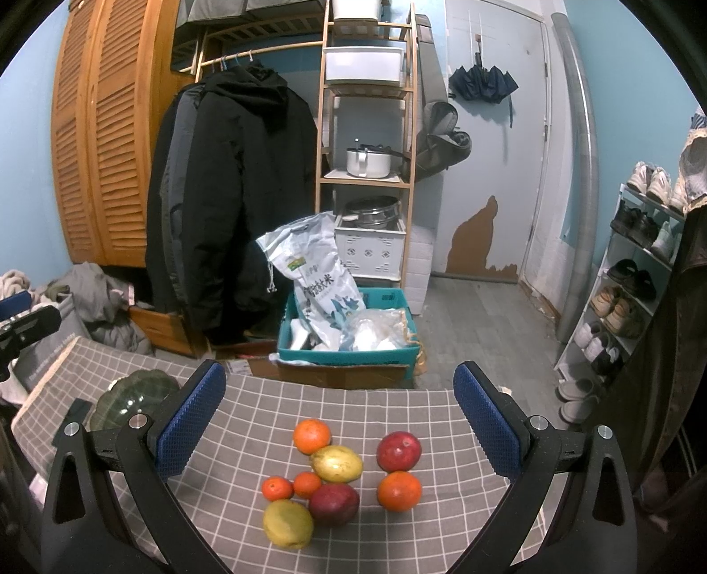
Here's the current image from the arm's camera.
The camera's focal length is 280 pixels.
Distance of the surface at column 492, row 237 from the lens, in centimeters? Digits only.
164.2
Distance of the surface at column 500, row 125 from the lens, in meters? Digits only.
1.271
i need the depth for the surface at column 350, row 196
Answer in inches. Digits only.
42.4
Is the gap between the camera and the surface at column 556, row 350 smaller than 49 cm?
nope
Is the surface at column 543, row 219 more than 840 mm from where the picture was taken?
yep
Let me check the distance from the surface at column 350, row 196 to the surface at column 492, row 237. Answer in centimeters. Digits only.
109.6
